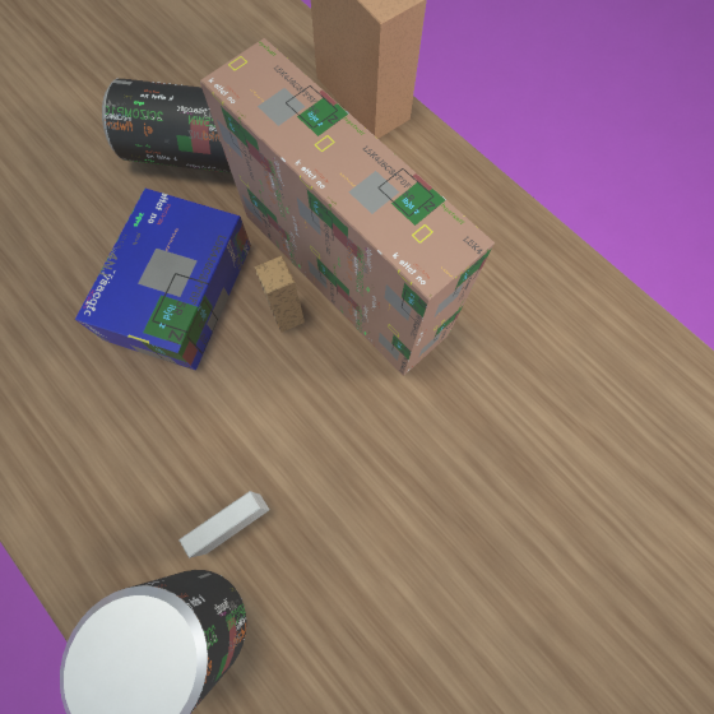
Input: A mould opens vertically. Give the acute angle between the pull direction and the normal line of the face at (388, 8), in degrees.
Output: 0
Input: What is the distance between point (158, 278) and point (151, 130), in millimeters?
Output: 132
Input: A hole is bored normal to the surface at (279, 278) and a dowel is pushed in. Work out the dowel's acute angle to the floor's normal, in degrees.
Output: 1
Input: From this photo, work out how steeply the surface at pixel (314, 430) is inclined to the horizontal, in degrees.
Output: 0
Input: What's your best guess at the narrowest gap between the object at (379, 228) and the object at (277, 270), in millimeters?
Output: 21
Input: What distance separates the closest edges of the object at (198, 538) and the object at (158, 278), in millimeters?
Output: 113
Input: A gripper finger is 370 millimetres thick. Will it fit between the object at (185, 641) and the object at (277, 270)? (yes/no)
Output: no
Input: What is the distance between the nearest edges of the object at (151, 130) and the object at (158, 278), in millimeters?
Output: 41
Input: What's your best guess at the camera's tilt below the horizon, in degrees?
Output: 72
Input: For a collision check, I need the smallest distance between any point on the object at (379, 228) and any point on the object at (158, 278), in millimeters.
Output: 16
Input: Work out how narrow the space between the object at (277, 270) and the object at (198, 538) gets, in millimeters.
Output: 130
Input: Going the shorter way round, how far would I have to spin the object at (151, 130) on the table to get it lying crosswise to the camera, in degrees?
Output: 8
